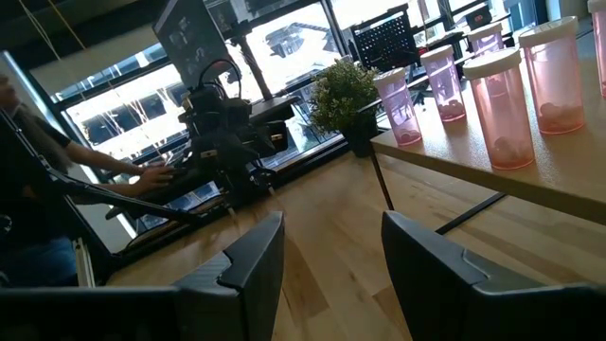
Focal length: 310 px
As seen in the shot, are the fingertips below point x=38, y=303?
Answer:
no
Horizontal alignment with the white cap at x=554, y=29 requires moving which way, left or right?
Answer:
right
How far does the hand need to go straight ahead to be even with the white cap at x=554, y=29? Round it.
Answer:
3 inches
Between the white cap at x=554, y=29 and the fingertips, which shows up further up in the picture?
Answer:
the white cap at x=554, y=29
